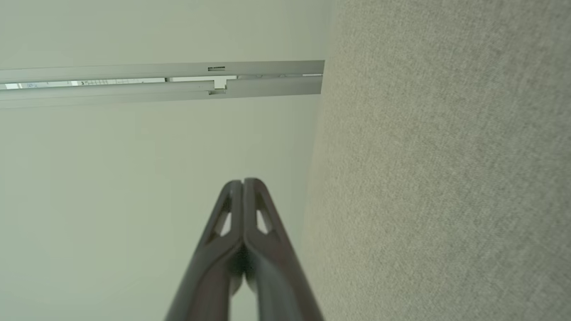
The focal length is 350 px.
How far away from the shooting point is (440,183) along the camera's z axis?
20.1 centimetres

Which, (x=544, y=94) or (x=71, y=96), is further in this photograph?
(x=71, y=96)

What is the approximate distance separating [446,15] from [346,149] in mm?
153

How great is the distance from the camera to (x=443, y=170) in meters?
0.198

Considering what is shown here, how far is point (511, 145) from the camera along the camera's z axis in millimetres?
158

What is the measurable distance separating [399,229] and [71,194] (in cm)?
79.3

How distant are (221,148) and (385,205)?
0.575m

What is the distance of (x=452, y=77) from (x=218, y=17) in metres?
0.554

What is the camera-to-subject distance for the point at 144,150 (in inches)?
29.73

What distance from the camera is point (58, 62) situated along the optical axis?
62.7 cm

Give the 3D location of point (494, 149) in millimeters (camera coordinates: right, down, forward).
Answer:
(91, -5, 167)

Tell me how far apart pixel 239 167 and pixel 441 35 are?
663mm

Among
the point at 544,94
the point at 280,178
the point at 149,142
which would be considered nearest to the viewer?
the point at 544,94

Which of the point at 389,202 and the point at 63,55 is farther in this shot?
the point at 63,55

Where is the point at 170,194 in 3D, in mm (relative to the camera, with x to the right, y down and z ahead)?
(-279, 86, 833)

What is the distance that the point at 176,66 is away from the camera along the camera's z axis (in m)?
0.678

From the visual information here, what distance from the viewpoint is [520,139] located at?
154mm

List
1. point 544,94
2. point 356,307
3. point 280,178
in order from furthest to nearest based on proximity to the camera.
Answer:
1. point 280,178
2. point 356,307
3. point 544,94

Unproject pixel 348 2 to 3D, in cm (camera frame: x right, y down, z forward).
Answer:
(5.6, -14.1, 32.4)

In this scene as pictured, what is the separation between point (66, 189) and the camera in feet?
2.519

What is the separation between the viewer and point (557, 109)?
138 millimetres

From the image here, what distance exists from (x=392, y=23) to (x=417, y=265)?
15.6 cm
